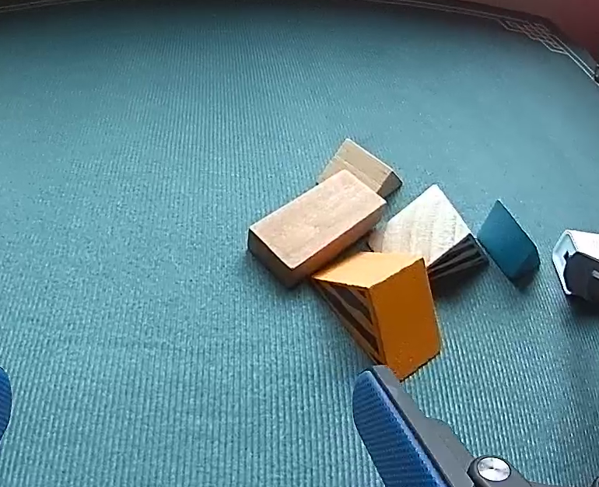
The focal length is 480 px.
In this photo, of point (350, 421) and point (47, 254), the more distant one is point (47, 254).
Along the camera's viewing axis, point (271, 94) is 29.3 centimetres out.
Looking at point (151, 341) and point (197, 465), what sits nearer the lens is point (197, 465).
The straight-line distance between point (197, 465) and point (350, 421) is 5.6 centimetres.
The vector from point (151, 341) to point (47, 254) has a length of 6.6 centimetres.
